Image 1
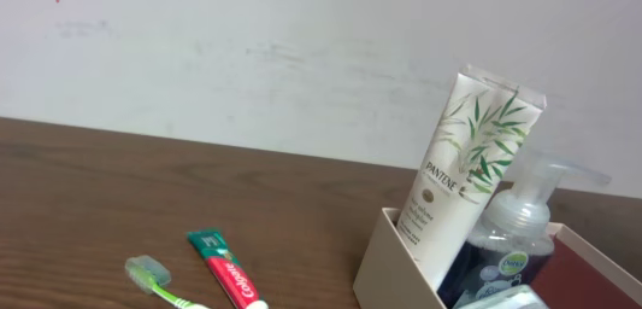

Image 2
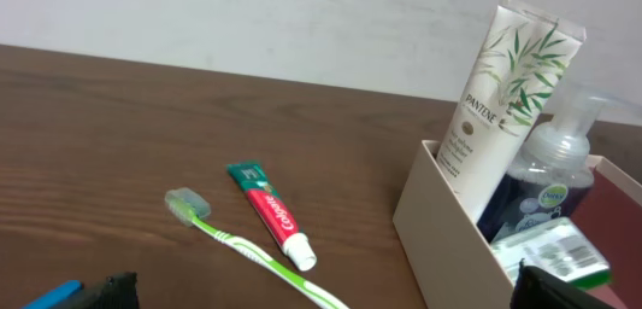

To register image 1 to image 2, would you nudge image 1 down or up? up
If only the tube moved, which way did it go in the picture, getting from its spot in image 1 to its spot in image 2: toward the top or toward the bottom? toward the top
